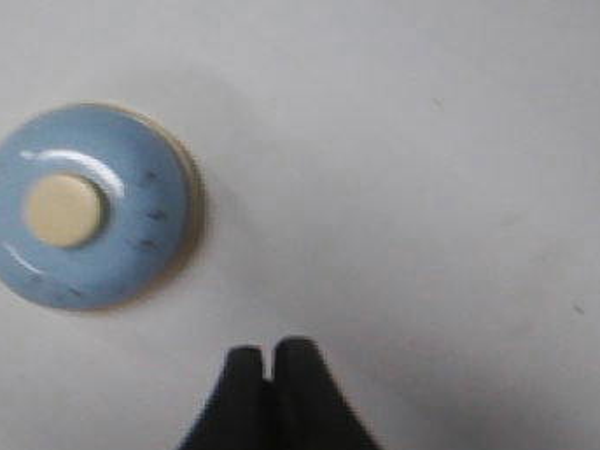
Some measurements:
> Find the distance between point <504, 132> and the camera. Report lengths in centimeters.
Maybe 26.9 centimetres.
> How much distance separates the camera from point <487, 221>? Report lengths in centimeters.
I'd estimate 26.9 centimetres.
> Tell me the distance from the viewpoint to point <355, 7>. Report lengths in centimeters.
That's 26.3 centimetres.
> Which one is deeper in the image, point <331, 433> or point <474, 118>?
Looks like point <474, 118>.
> From where this photo was taken, how far away is point <291, 373>? Report lengths in centimeters.
Point <291, 373> sits about 10.5 centimetres away.
> Less than 15 centimetres from the camera: is that where point <233, 235> is? (yes/no)
No
